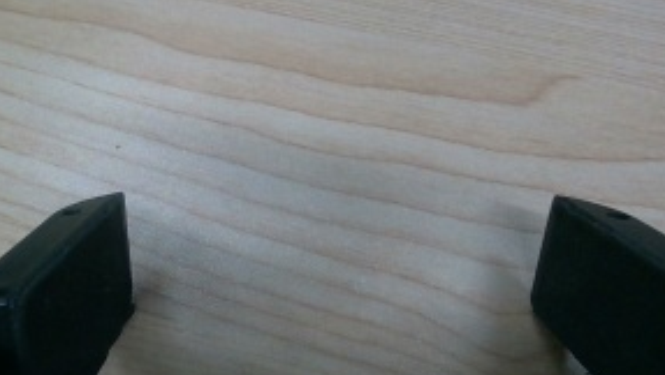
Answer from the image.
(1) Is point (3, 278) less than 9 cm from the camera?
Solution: Yes.
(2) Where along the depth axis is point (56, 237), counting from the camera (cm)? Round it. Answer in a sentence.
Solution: The camera is separated from point (56, 237) by 7 cm.
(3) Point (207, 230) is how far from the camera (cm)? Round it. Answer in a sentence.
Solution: From the lens, point (207, 230) is about 11 cm away.
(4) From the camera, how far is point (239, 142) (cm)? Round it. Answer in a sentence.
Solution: The distance between the lens and point (239, 142) is 12 cm.
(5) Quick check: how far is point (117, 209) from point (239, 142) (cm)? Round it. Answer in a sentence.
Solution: Point (117, 209) and point (239, 142) are 4 cm apart.
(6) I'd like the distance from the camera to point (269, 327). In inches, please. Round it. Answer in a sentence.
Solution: The distance from the camera to point (269, 327) is 4 in.
